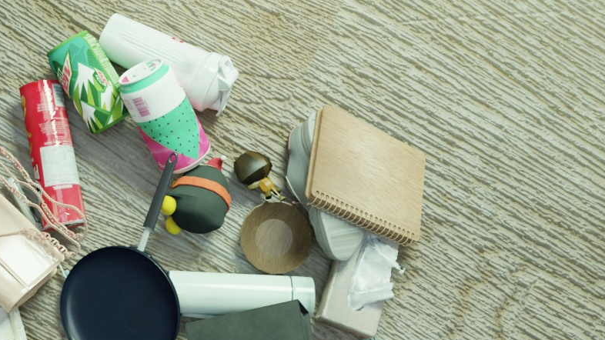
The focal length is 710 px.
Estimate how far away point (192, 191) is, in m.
1.054
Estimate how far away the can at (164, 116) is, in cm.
107.7
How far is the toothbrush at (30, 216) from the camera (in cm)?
111.4
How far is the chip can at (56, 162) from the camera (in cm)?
110.4
